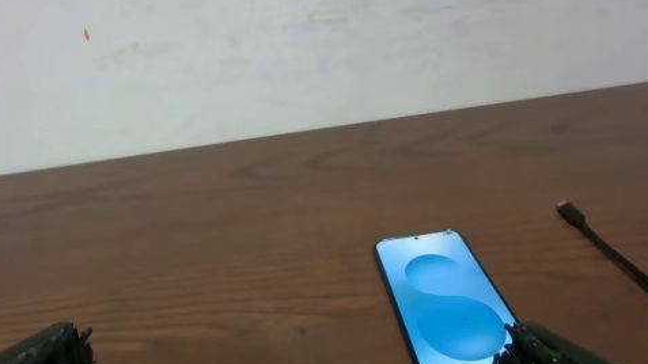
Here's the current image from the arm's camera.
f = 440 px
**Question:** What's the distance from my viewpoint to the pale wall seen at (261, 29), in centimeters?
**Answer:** 56.5 centimeters.

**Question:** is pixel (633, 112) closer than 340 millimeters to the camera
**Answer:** No.

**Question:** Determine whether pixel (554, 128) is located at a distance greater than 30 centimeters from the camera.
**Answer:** Yes.

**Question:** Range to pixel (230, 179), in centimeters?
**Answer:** 52.4 centimeters.

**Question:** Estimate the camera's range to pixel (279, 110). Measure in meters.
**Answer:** 0.617 meters.

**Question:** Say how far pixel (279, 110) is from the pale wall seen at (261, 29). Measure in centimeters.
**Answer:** 11.1 centimeters.

